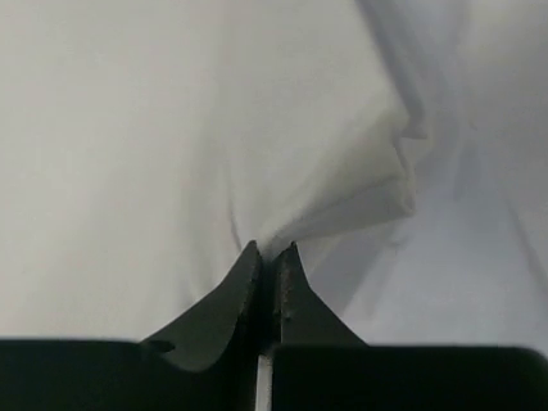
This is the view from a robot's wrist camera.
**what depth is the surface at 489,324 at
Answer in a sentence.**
Its depth is about 9.3 inches.

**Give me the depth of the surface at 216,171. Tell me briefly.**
Maybe 10.9 inches.

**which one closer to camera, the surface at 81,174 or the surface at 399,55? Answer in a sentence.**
It's the surface at 399,55.

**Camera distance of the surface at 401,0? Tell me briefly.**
Looks like 9.3 inches.

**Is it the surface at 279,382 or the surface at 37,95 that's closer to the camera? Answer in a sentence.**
The surface at 279,382 is the nearer one.

